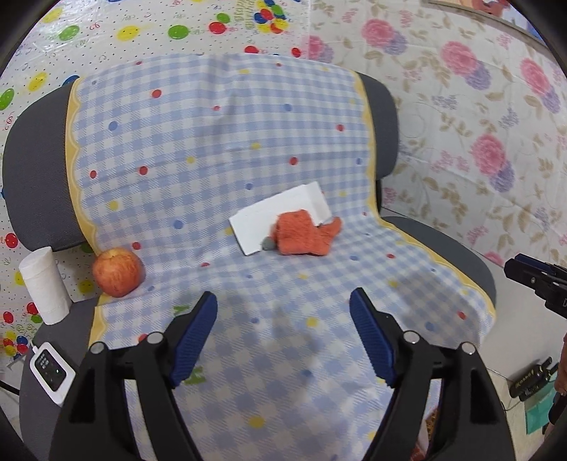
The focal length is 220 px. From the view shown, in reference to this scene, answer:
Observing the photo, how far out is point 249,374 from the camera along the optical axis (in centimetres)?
17.3

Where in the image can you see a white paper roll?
(44,284)

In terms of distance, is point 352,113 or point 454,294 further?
point 352,113

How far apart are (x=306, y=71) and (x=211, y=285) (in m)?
0.416

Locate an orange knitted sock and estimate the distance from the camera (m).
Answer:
(305,236), 0.327 m

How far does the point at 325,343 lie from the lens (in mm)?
202

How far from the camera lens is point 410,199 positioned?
57.1 centimetres

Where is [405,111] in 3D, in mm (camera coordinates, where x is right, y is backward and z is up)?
(347, -468, 360)

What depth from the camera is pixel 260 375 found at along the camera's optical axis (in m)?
0.172

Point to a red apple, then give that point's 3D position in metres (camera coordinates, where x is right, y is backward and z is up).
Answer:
(118, 271), at (-0.228, -0.238, -0.045)

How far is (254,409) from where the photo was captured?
0.473ft

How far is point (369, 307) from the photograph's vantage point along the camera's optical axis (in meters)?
0.092

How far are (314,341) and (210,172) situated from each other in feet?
0.874

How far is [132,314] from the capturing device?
0.232m

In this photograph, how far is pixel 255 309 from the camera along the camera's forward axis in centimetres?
24.5

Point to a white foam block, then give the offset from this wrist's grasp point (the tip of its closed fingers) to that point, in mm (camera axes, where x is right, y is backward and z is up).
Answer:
(269, 216), offset (-21, -235, 73)

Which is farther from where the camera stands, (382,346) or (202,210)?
(202,210)

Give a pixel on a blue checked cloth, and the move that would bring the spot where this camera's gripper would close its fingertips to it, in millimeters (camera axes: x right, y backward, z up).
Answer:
(220,142), offset (-93, -165, 180)

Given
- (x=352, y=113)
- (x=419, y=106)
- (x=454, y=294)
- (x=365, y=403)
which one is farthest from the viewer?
(x=419, y=106)

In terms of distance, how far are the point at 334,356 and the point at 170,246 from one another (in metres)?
0.283

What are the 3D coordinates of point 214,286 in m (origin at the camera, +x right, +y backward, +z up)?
(-0.090, -0.275, -0.062)

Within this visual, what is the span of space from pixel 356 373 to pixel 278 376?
0.074m
